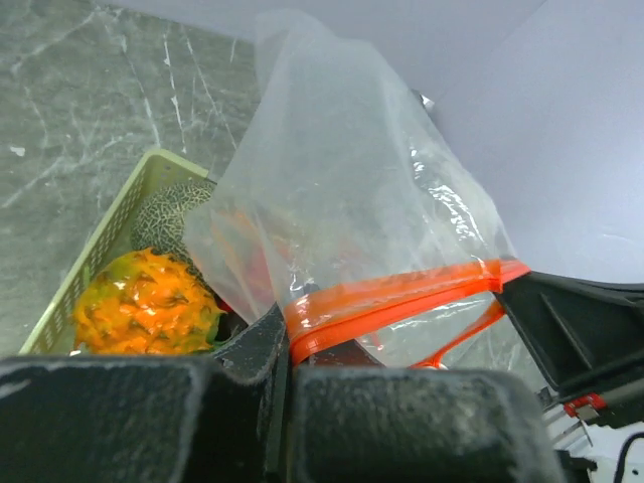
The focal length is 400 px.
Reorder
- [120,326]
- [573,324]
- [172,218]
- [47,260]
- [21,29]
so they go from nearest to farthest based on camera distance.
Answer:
[573,324], [120,326], [172,218], [47,260], [21,29]

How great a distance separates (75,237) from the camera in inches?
16.12

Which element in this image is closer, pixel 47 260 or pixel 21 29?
pixel 47 260

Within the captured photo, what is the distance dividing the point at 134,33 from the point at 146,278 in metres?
0.46

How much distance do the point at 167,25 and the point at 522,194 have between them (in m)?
0.73

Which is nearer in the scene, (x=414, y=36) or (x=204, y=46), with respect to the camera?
(x=204, y=46)

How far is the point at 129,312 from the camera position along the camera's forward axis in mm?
276

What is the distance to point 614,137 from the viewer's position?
0.68 metres

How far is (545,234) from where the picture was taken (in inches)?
30.40

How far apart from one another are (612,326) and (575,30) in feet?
2.42

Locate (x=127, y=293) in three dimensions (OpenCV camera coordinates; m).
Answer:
(-0.137, 0.035, 0.277)

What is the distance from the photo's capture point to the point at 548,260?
0.77 metres

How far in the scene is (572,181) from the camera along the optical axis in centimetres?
73.2

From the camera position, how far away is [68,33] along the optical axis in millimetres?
508

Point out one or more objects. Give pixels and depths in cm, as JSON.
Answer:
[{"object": "bumpy orange pineapple", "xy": [141, 301], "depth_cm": 27.9}, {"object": "netted melon", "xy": [171, 206], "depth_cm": 35.7}]

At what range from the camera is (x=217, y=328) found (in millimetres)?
322

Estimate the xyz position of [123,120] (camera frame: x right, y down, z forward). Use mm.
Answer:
(-252, -158, 498)

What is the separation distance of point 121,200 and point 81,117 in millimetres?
182
